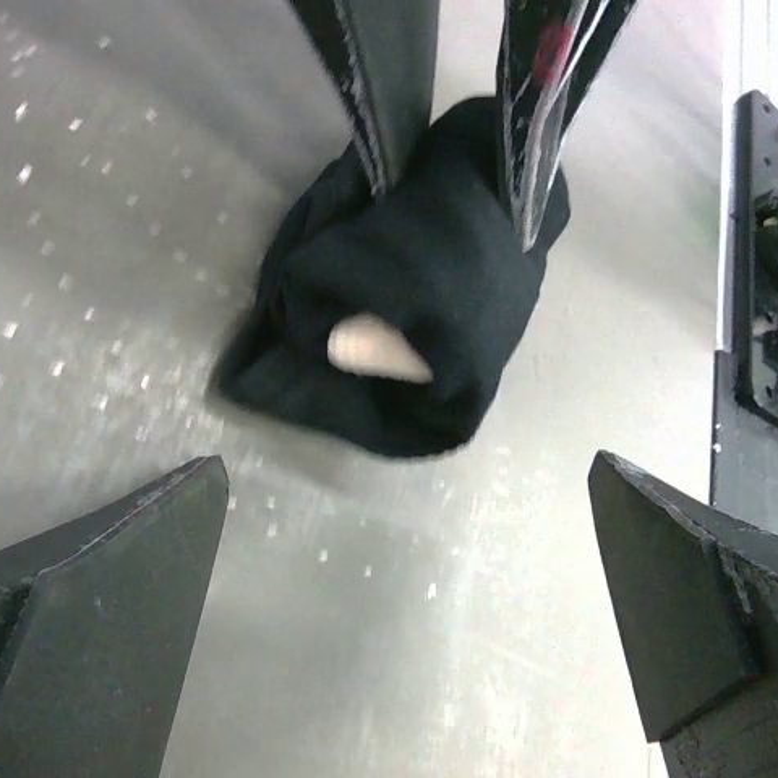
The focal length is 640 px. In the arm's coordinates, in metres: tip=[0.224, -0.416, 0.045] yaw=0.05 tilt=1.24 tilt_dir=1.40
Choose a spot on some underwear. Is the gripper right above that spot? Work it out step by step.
Underwear: pixel (425, 245)
Spot straight below the gripper: (346, 488)
Gap right in the image ≈ -0.009 m (as if seen from straight overhead; perspective puts the point's pixel right of the landing spot)
Gap up in the image ≈ 0.045 m
Image right, in the arm's axes = (cos(yaw), sin(yaw)) = (cos(0.05), sin(0.05)) = (0.999, 0.050)
Image up, in the arm's axes = (-sin(yaw), cos(yaw)) = (-0.050, 0.999)
Move = gap right × image right + gap up × image up = -0.009 × (0.999, 0.050) + 0.045 × (-0.050, 0.999) = (-0.011, 0.045) m
Goal = tip + move = (0.224, -0.416) + (-0.011, 0.045) = (0.213, -0.371) m
Distance to move = √((-0.011)² + 0.045²) = 0.046 m
Lined up (within 0.02 m)? 0.046 ≥ 0.02, so no
